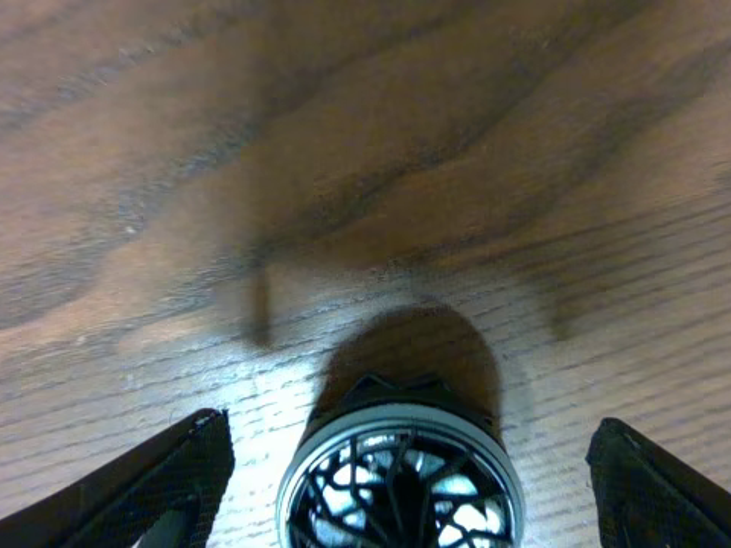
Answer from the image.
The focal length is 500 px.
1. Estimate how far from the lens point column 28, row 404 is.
About 12.8 cm.
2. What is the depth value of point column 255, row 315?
About 11.7 cm.
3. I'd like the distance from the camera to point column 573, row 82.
About 9.9 cm.
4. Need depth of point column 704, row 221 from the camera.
About 10.3 cm.
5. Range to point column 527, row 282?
About 10.9 cm.
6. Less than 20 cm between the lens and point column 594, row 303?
Yep.
